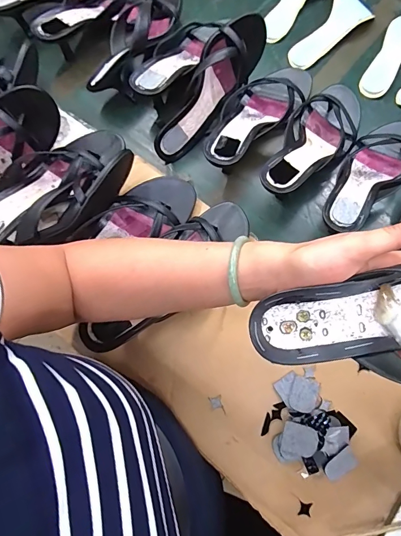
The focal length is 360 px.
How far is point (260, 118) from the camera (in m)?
0.515
